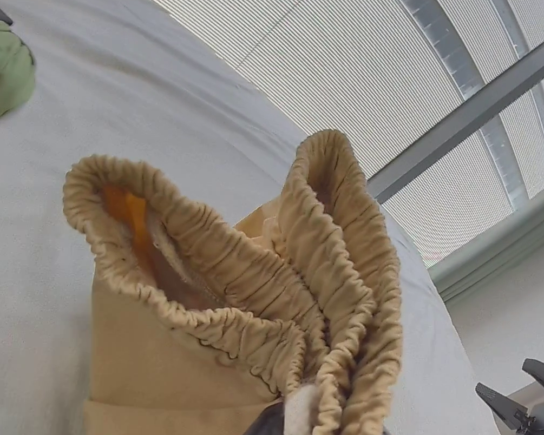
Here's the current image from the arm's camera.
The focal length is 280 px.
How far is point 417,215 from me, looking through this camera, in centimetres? Approximately 146 cm
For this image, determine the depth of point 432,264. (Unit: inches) Approximately 65 in
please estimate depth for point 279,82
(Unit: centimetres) Approximately 119 cm
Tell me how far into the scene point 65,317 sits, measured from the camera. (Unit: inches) Approximately 6 in
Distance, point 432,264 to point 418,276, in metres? Approximately 0.82 m
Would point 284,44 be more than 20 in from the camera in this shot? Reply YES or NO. YES
